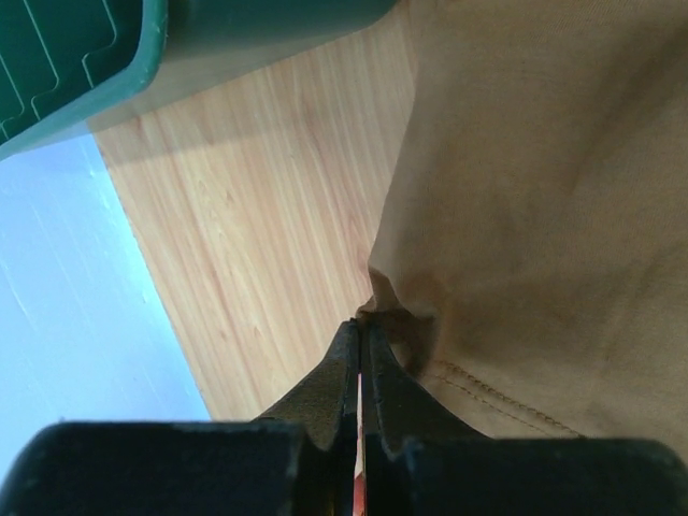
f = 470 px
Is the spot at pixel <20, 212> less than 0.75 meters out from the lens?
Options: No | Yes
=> Yes
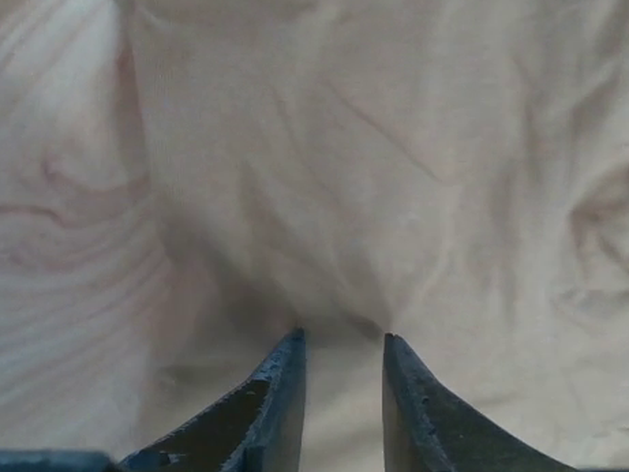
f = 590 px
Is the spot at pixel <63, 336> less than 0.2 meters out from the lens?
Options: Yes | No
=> Yes
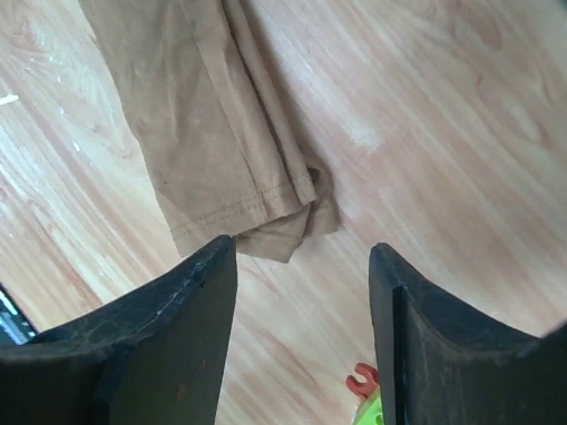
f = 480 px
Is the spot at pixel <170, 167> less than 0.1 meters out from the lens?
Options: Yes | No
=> No
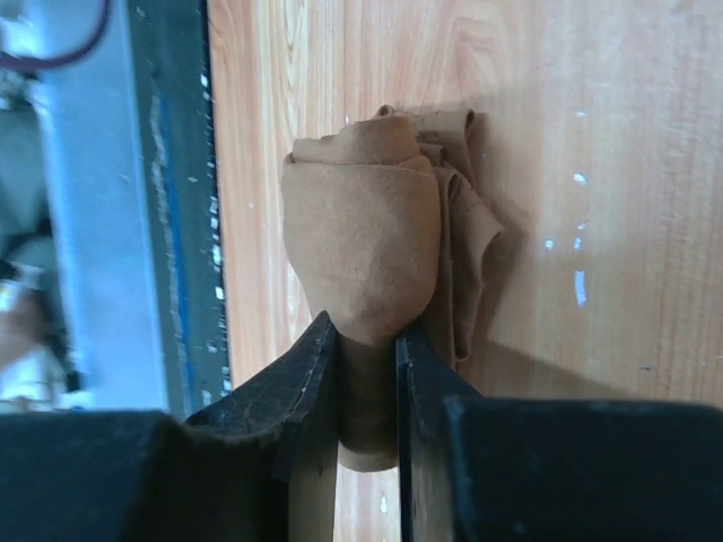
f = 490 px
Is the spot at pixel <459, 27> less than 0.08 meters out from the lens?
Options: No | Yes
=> No
